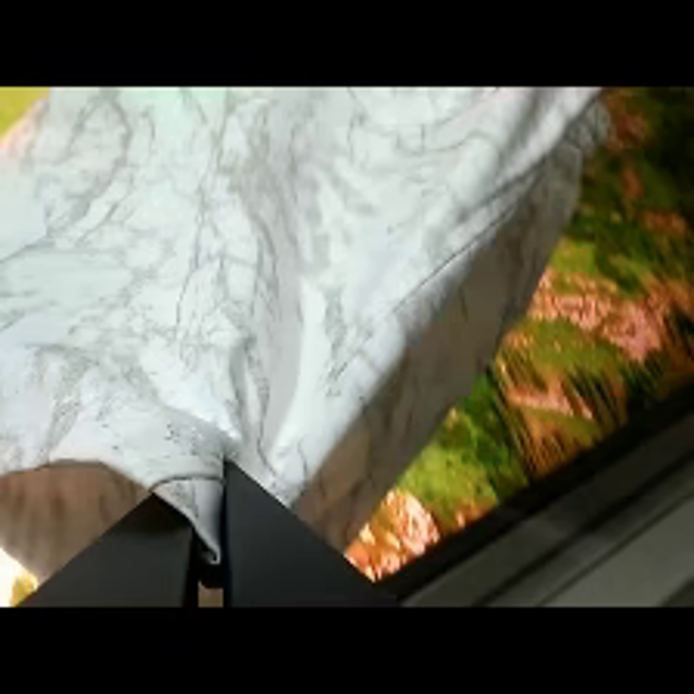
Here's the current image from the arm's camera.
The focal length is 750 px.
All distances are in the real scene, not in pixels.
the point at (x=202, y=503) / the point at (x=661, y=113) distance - 0.65 m
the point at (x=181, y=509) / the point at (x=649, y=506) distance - 0.50 m
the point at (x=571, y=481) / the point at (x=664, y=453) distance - 0.09 m
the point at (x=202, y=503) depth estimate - 0.13 m
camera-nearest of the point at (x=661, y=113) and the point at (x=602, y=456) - the point at (x=602, y=456)
